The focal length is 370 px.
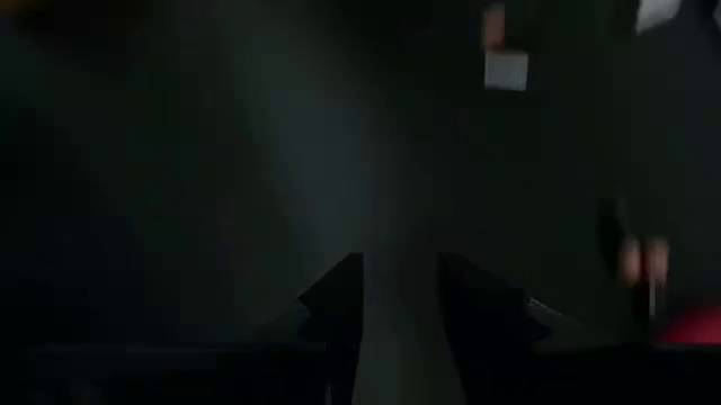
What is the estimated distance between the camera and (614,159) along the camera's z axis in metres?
0.270

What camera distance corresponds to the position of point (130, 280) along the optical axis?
314 mm

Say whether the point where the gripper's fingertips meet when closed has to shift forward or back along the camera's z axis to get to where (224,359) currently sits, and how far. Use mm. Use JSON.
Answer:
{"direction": "back", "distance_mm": 75}

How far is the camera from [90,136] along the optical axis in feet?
1.111

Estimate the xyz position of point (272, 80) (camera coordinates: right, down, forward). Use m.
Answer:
(-0.080, -0.108, 0.318)

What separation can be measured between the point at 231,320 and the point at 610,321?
0.286m

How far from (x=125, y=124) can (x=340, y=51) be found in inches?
8.26

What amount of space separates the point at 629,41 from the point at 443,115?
15.2cm

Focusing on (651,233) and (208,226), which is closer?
(651,233)

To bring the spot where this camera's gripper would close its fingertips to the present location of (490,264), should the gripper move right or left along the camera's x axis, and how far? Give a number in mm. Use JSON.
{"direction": "right", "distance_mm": 85}

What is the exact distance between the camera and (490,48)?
293 millimetres

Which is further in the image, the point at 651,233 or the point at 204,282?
the point at 204,282

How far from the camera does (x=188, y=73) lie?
1.087 feet

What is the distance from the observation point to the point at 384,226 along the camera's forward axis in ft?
0.945

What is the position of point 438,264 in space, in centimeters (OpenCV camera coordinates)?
(5.7, 4.6, 27.8)

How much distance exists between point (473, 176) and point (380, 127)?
0.275 feet

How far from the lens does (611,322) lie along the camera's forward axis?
0.841 feet

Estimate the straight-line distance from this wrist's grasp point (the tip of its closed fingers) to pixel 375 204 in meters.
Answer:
0.183

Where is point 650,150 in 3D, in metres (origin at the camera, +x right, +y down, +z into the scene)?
(0.212, -0.040, 0.267)

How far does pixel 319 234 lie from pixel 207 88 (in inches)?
6.64

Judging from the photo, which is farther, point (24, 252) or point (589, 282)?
point (24, 252)

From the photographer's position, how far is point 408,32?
305mm

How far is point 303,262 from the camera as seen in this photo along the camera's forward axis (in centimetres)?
29.4

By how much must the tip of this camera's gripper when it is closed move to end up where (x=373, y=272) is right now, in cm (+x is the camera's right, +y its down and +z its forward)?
(-0.3, 3.5, 17.6)

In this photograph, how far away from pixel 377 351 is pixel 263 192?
15.7 centimetres
